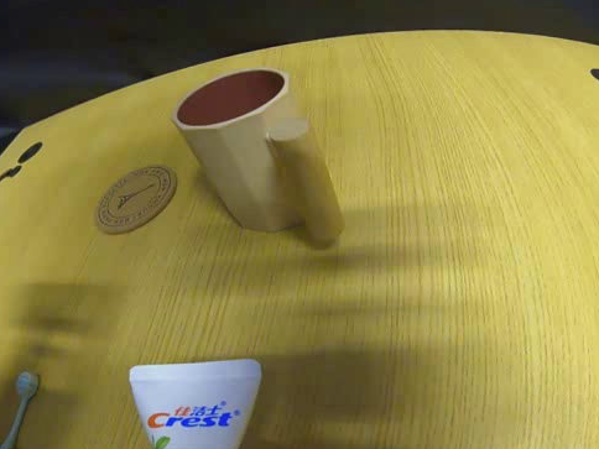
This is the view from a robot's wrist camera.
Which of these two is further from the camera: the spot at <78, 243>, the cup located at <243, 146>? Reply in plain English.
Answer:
Of the spot at <78, 243> and the cup located at <243, 146>, the one with the larger depth is the spot at <78, 243>.
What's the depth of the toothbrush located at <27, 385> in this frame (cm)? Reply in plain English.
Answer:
The toothbrush located at <27, 385> is at a depth of 21.3 cm.
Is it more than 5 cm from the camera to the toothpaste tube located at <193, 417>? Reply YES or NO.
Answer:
YES
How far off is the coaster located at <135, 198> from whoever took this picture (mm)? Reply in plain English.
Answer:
The coaster located at <135, 198> appears at a camera distance of 350 mm.
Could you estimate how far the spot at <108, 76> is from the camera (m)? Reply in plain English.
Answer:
Looking through the camera, the spot at <108, 76> is about 0.553 m away.
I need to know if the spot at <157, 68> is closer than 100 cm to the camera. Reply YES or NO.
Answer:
YES
